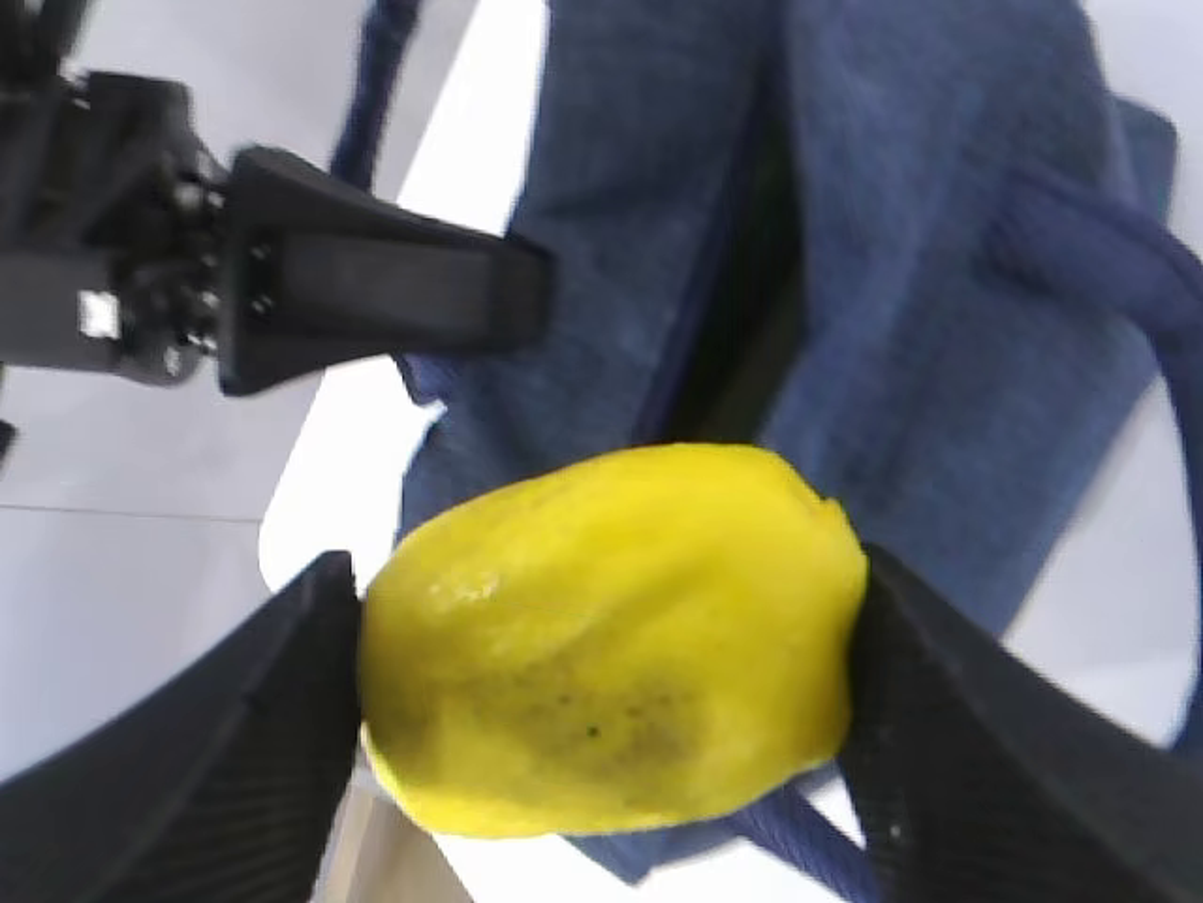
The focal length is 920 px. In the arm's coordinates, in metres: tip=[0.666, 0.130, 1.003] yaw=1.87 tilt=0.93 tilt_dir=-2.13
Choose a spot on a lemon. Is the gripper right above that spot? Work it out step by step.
Lemon: pixel (613, 640)
Spot straight below the gripper: (596, 611)
Gap right in the picture: about 0.015 m
Gap up in the picture: about -0.003 m
Picture right, in the arm's axes = (cos(yaw), sin(yaw)) = (cos(1.87), sin(1.87)) = (-0.295, 0.956)
Picture up, in the arm's axes = (-sin(yaw), cos(yaw)) = (-0.956, -0.295)
Move = gap right * picture right + gap up * picture up = 0.015 * (-0.295, 0.956) + (-0.003) * (-0.956, -0.295) = (-0.002, 0.015) m
Goal = tip + move = (0.666, 0.130) + (-0.002, 0.015) = (0.664, 0.145) m
Distance to move = sqrt((-0.002)^2 + 0.015^2) = 0.015 m
Lined up (within 0.02 m)? 0.015 < 0.02, so yes
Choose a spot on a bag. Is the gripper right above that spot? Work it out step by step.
Bag: pixel (886, 281)
Spot straight below the gripper: (596, 611)
Gap right in the picture: about 0.016 m
Gap up in the picture: about 0.061 m
Picture right, in the arm's axes = (cos(yaw), sin(yaw)) = (cos(1.87), sin(1.87)) = (-0.295, 0.956)
Picture up, in the arm's axes = (-sin(yaw), cos(yaw)) = (-0.956, -0.295)
Move = gap right * picture right + gap up * picture up = 0.016 * (-0.295, 0.956) + 0.061 * (-0.956, -0.295) = (-0.063, -0.003) m
Goal = tip + move = (0.666, 0.130) + (-0.063, -0.003) = (0.603, 0.127) m
Distance to move = sqrt((-0.063)^2 + (-0.003)^2) = 0.063 m
Lined up (within 0.02 m)? 0.063 >= 0.02, so no
